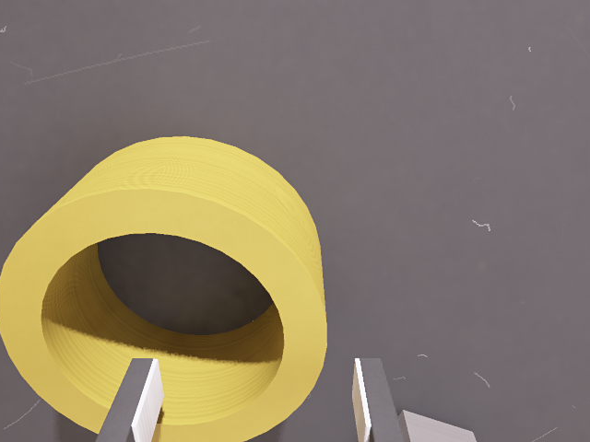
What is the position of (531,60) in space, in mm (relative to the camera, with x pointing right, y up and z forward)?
(78, 53, 163)

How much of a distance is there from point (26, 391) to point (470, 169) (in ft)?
0.722

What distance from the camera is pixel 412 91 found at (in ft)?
0.551

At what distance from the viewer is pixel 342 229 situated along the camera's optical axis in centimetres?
19.2

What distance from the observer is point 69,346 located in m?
0.169

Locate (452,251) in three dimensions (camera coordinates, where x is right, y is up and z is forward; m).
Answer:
(0.062, -0.012, 0.196)

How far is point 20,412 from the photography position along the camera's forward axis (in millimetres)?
237

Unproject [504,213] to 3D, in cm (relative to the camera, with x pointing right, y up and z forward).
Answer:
(8.0, 0.3, 18.8)

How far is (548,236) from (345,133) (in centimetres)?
9.0

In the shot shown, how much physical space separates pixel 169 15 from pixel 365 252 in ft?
0.364

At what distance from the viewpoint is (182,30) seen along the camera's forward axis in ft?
0.524

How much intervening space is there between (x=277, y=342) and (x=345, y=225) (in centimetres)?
5.1

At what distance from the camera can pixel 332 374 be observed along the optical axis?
0.737 ft

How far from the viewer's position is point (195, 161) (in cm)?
15.5

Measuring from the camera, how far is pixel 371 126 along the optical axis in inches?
6.83

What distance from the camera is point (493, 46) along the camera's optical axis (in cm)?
16.1
